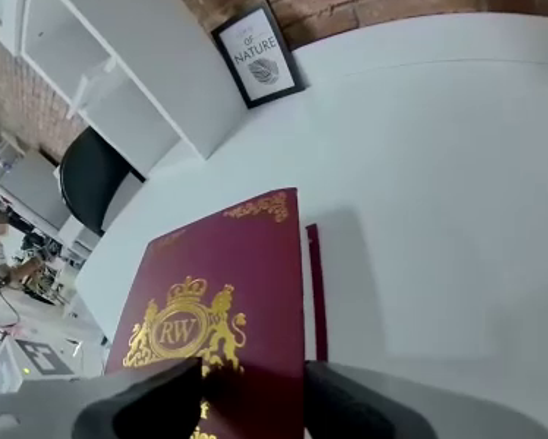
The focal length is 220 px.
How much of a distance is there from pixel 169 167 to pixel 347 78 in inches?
17.54

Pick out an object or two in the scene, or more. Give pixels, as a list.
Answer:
- white shelf (109, 41)

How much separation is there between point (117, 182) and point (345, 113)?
634 mm

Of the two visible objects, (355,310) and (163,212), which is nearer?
(355,310)

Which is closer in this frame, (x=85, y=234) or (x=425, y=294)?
(x=425, y=294)

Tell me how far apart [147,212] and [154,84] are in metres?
0.25

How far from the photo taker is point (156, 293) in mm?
134

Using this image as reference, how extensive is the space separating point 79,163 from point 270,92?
1.685 feet

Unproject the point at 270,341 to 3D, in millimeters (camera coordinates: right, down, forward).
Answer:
(-1, 62, 103)

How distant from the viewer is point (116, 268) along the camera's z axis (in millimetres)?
331

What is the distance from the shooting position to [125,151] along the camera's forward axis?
1.739ft

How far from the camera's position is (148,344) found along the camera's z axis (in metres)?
0.11

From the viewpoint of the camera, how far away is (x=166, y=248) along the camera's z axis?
6.39 inches

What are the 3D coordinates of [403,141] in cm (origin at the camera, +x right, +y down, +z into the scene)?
(13.6, -8.5, 22.0)

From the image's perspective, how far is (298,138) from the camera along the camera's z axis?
1.051 ft

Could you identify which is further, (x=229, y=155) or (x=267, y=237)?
(x=229, y=155)

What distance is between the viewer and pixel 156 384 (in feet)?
0.22

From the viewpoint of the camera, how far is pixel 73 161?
44.9cm
